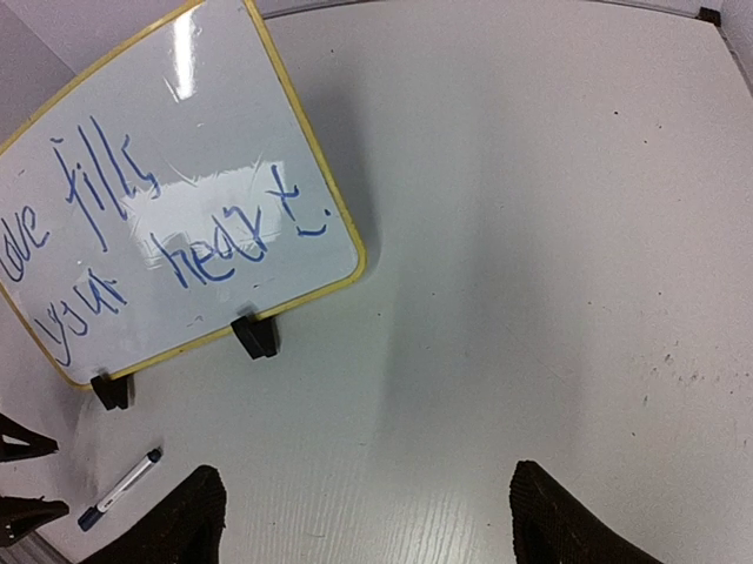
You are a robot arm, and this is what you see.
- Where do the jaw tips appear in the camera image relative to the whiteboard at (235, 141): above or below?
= below
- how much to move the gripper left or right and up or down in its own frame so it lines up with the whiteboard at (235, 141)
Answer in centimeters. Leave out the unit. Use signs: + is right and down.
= [-8.0, -6.4]
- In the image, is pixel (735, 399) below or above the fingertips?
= above
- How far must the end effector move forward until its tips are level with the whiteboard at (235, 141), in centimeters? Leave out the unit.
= 17.6
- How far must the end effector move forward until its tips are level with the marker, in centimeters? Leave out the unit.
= 11.5
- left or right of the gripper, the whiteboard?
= left
